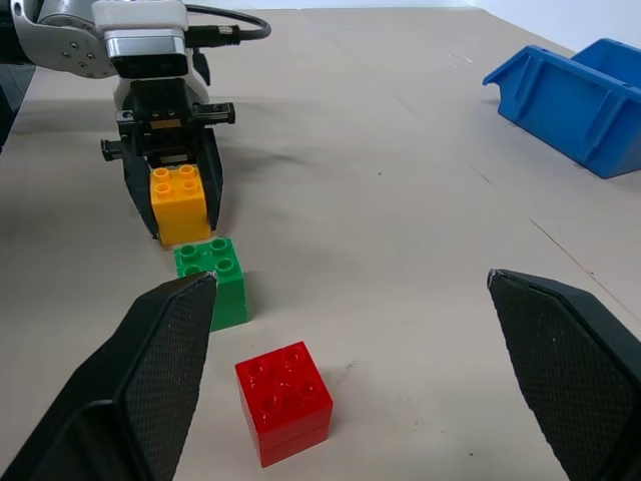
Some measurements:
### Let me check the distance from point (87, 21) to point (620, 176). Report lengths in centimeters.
Approximately 45.9 cm.

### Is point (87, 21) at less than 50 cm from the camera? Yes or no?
Yes.

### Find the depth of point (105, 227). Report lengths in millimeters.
Approximately 260 mm.

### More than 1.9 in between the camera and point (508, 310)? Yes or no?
Yes.

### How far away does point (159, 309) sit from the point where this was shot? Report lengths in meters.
Approximately 0.071 m.

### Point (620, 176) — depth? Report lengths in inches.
Approximately 14.4 in.

